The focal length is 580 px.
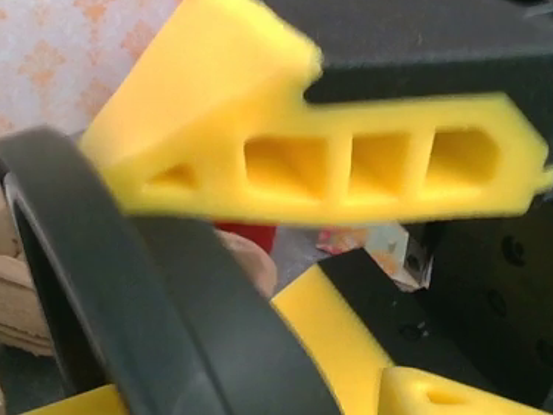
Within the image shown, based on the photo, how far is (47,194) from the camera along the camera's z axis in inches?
2.69

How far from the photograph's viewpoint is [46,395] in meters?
0.42

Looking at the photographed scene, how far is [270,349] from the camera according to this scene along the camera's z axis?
71mm

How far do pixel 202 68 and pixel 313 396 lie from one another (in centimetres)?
4.3

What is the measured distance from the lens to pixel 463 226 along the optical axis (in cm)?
13.6

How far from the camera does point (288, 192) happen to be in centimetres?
7.6

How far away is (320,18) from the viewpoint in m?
0.07

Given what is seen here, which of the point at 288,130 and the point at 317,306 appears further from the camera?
the point at 317,306

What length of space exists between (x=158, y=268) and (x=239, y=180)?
0.61 inches

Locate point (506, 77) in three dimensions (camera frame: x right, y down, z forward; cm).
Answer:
(2.8, -1.6, 7.0)

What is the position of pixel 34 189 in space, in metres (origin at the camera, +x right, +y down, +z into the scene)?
(-0.029, -0.002, 0.069)

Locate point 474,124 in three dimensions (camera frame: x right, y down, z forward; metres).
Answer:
(0.025, -0.010, 0.073)

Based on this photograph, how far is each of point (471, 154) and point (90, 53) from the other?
2.183ft

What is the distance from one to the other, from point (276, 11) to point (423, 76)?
0.02 meters

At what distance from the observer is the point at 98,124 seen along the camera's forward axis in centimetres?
8.4

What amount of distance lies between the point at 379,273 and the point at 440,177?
0.09m

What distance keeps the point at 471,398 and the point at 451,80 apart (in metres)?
0.04

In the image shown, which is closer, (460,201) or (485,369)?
(460,201)

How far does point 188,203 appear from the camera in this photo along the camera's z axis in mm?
75

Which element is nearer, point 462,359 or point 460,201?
point 460,201

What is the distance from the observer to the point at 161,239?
2.91 inches
